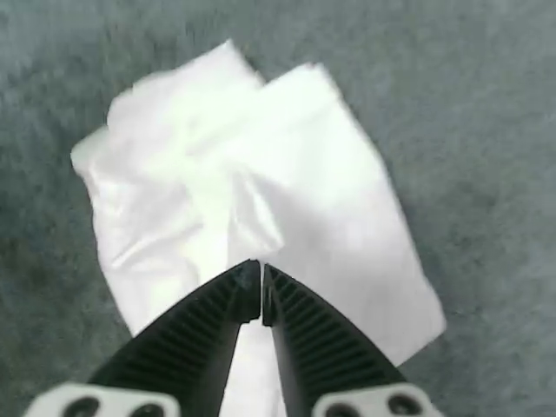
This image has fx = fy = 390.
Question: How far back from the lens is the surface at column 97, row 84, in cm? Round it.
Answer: 19

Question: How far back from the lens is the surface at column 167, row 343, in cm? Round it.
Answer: 9

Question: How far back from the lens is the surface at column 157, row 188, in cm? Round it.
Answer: 19

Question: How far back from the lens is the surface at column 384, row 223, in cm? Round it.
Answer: 20

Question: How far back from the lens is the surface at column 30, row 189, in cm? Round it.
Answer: 18

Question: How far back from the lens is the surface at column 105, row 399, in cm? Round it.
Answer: 7

